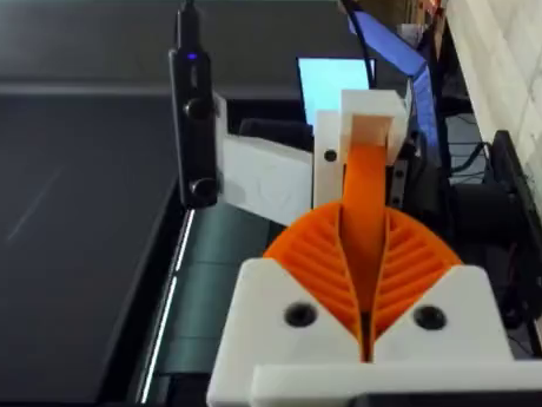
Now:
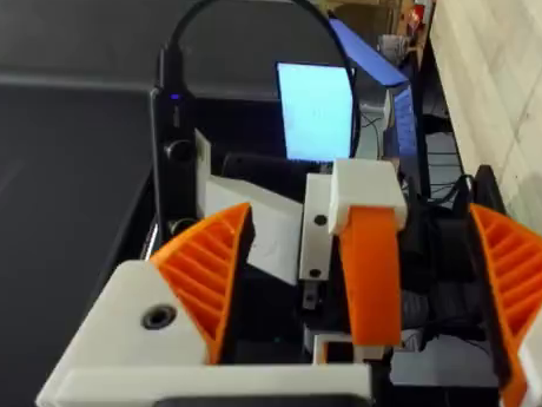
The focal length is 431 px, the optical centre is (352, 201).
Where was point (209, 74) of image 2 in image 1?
[232, 75]
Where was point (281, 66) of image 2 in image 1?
[301, 62]
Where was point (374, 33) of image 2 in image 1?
[392, 22]
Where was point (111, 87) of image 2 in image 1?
[140, 92]
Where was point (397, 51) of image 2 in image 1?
[417, 39]
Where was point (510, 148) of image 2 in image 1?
[525, 107]
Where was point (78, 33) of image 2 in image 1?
[107, 41]
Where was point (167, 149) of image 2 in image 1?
[186, 107]
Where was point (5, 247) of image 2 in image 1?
[47, 247]
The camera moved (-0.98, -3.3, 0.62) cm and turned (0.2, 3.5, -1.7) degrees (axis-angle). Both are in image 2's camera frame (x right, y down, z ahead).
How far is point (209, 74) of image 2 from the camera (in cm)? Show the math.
Match in image 1: (232, 75)
Lens distortion: small
Without the rotation = (232, 75) rotated by (-0.2, -3.5, 1.7) degrees = (207, 70)
Disparity in y = 70 - 74 = -4 px, too small to triangulate
Depth ~ 322.5 cm
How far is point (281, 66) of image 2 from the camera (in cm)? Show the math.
Match in image 1: (301, 62)
Lens distortion: small
Without the rotation = (301, 62) rotated by (-0.2, -3.5, 1.7) degrees = (278, 61)
Disparity in y = 61 - 66 = -5 px, too small to triangulate
Depth ~ 185.3 cm
